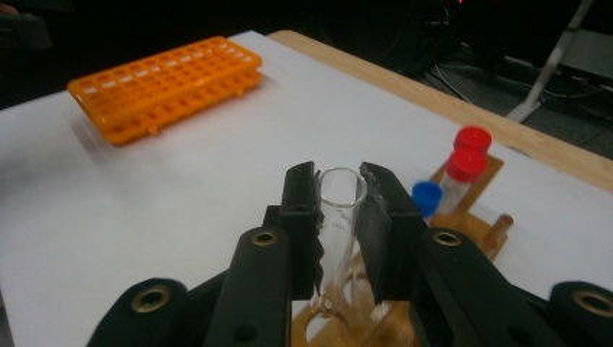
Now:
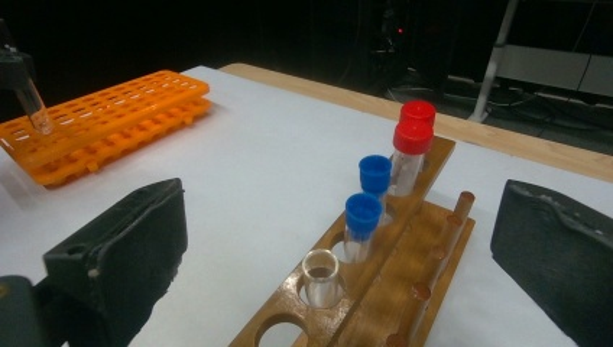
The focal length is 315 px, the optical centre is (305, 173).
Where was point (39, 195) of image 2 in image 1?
[107, 151]
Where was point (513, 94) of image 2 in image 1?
[575, 85]
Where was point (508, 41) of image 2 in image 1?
[582, 25]
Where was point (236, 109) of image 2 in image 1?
[285, 84]
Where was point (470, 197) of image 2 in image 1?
[509, 220]
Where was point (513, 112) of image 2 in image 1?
[570, 104]
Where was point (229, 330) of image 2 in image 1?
hidden
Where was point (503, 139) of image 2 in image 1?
[553, 149]
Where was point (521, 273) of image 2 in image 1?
on the gripper
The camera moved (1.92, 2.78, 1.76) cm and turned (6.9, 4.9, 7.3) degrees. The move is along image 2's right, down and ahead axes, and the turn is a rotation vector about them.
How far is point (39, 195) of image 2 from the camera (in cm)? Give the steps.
In image 1: (107, 151)
Lens distortion: small
With the camera's turn undone = (107, 151) rotated by (-6.9, -4.9, -7.3) degrees = (68, 218)
Disparity in x = 68 - 39 = 29 px
Pixels from centre = 68 - 305 = -237 px
Depth = (focal length · move right - pixels from centre · move ahead) / disparity = (315 · 1.92 - (-237) · 1.76) / 29 = (604.8 - (-417.12)) / 29 = 1021.92 / 29 = 35.2 cm
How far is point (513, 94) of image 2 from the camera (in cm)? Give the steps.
In image 1: (575, 85)
Lens distortion: small
With the camera's turn undone = (575, 85) rotated by (-6.9, -4.9, -7.3) degrees = (515, 100)
Disparity in y = 100 - 94 = 6 px, too small to triangulate
Depth ≈ 180.7 cm
